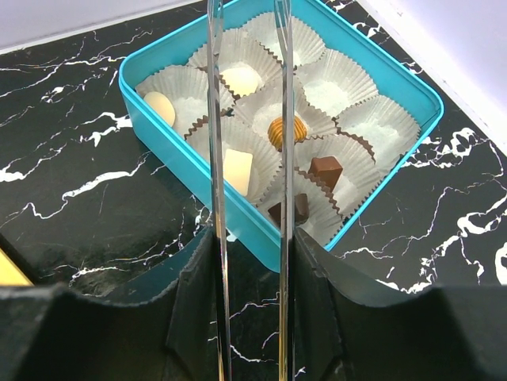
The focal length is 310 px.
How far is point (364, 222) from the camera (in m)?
0.26
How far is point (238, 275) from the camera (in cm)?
22.0
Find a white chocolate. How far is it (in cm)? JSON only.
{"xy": [157, 101], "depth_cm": 24.8}
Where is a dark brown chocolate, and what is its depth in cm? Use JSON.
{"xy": [326, 168], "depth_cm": 22.3}
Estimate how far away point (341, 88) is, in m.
0.28
